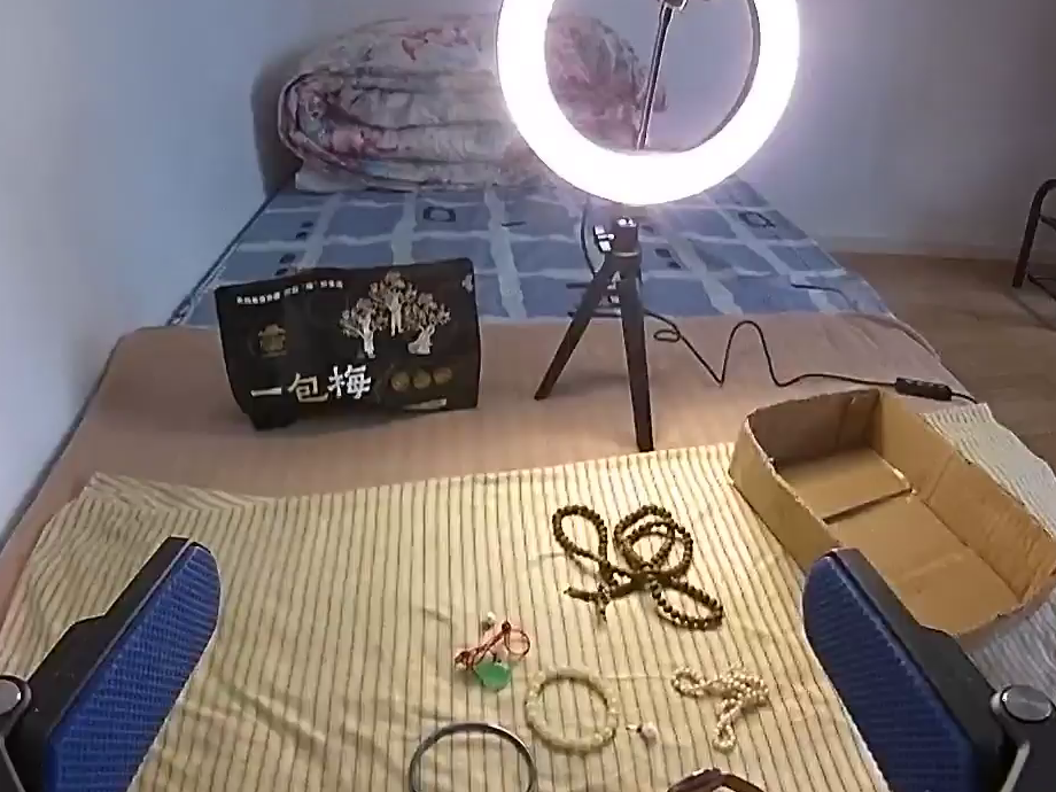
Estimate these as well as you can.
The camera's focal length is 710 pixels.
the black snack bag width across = 12.6 cm
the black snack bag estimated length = 23.3 cm
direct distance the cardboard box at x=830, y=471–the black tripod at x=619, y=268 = 25.9 cm
